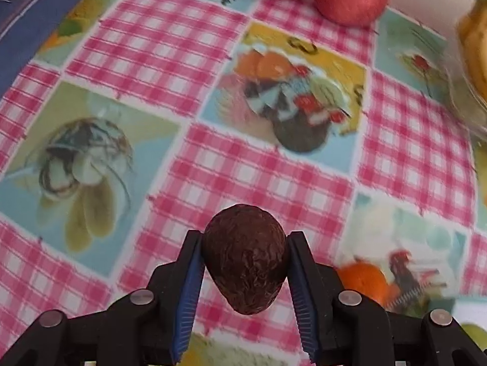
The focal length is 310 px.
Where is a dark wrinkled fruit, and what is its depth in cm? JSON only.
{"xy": [246, 251], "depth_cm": 10.2}
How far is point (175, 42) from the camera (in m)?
0.24
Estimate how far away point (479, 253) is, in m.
0.20
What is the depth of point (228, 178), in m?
0.20
